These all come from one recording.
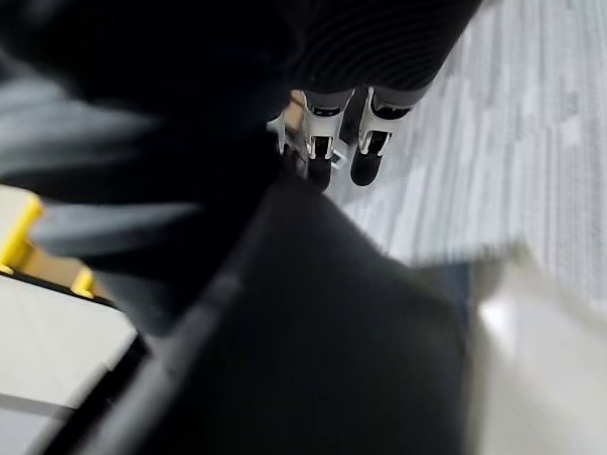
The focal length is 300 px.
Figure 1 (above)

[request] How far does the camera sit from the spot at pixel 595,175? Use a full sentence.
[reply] Along the camera's viewing axis, the spot at pixel 595,175 is 0.615 metres out.
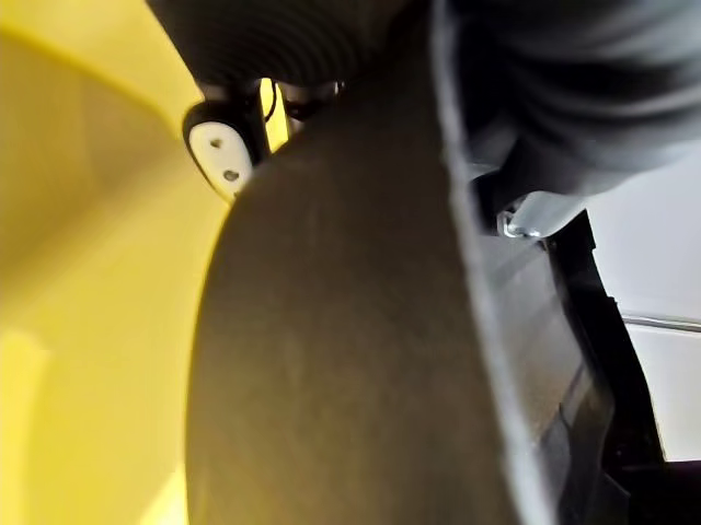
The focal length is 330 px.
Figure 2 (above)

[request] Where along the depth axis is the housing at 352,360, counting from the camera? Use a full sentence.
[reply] From the lens, the housing at 352,360 is about 0.052 metres away.
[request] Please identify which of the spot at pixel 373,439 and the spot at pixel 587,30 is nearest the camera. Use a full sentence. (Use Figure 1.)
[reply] Of the spot at pixel 373,439 and the spot at pixel 587,30, the one in front from the camera's view is the spot at pixel 373,439.
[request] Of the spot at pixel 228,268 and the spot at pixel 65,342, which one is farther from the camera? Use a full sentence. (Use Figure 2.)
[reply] When the spot at pixel 65,342 and the spot at pixel 228,268 are compared by camera distance, the farther is the spot at pixel 65,342.
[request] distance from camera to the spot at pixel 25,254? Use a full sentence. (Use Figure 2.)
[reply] The spot at pixel 25,254 is at a depth of 0.136 metres.
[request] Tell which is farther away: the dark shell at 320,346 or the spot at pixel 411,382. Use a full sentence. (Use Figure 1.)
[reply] Of the dark shell at 320,346 and the spot at pixel 411,382, the more distant from the viewpoint is the spot at pixel 411,382.
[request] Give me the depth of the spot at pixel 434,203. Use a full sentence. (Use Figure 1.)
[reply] The estimated depth of the spot at pixel 434,203 from the camera is 0.997 metres.
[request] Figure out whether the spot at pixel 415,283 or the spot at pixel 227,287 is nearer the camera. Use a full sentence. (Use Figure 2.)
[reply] Of the spot at pixel 415,283 and the spot at pixel 227,287, the one nearer the lens is the spot at pixel 415,283.
